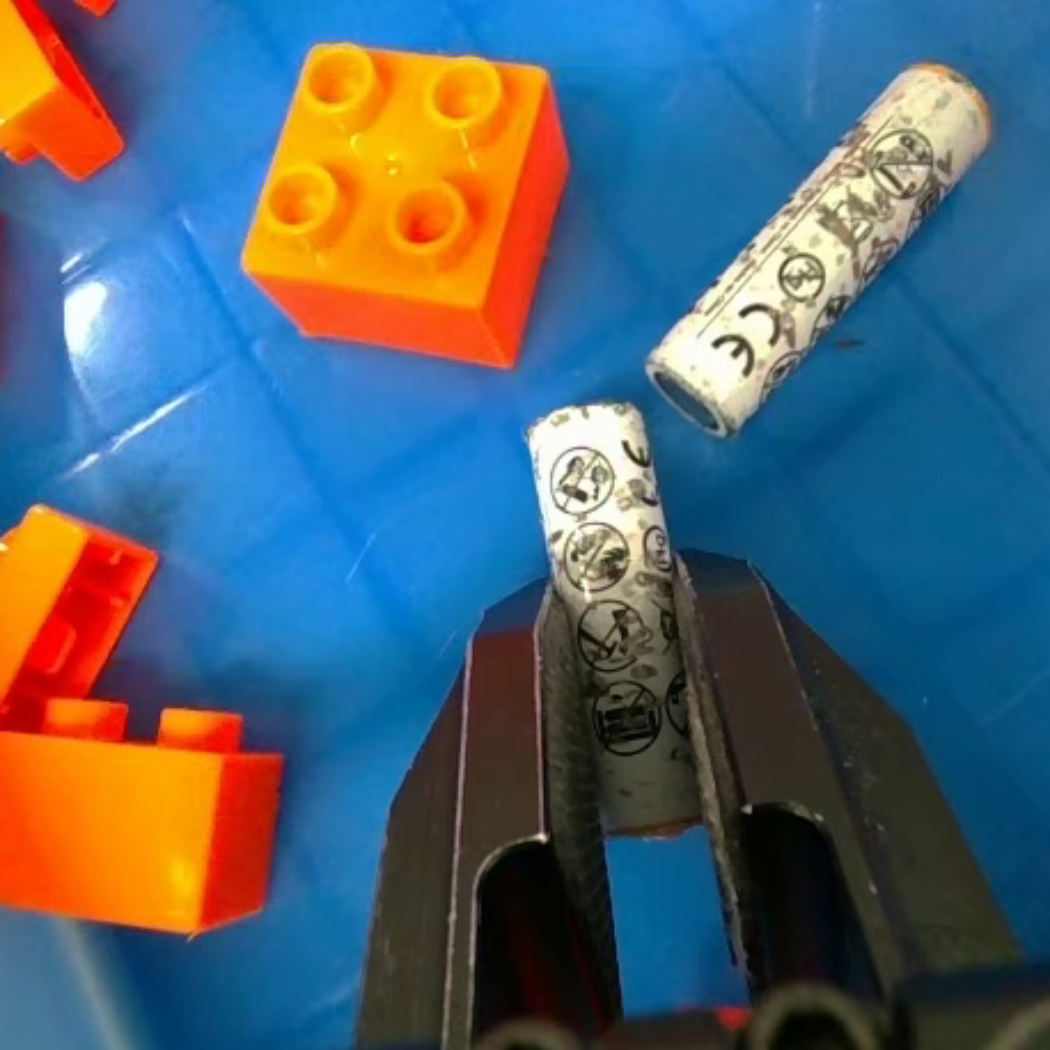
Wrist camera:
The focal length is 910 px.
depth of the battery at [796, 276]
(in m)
Close to 0.105 m.
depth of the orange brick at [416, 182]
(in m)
Close to 0.103 m.
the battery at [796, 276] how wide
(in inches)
Somewhere near 0.5 in.
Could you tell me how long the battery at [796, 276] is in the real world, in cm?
Roughly 5.3 cm.
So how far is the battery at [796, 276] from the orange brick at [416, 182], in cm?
approx 4.5 cm
